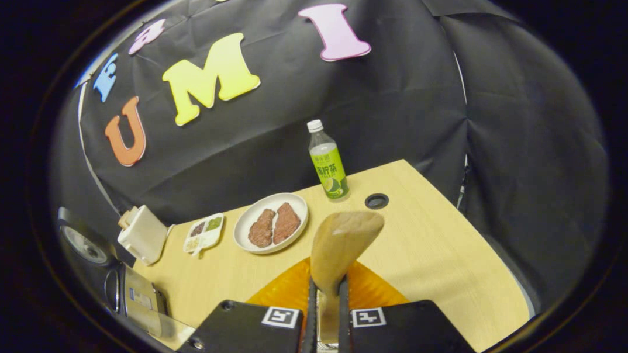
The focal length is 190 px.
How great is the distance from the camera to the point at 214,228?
0.482 meters

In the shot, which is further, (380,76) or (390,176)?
(380,76)

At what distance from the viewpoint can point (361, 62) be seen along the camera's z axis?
0.521 m

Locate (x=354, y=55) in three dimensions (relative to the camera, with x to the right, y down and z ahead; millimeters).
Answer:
(131, -472, 503)

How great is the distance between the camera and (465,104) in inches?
22.59

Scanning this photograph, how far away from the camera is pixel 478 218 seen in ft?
2.070

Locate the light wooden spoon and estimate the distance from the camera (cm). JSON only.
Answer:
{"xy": [341, 245], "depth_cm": 8.0}

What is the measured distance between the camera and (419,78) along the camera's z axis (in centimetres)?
54.1

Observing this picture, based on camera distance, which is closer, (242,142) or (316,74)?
(316,74)

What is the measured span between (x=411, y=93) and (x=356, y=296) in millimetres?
741

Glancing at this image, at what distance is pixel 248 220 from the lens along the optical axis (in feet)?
1.537

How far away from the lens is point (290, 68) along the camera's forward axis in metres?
0.524

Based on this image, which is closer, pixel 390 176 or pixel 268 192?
pixel 390 176

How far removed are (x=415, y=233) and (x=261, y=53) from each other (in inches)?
28.74

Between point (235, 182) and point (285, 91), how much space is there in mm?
416

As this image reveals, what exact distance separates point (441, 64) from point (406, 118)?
0.359 metres

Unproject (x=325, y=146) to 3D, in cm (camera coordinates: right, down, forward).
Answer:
(2.4, -7.1, 39.5)

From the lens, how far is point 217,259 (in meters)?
0.377
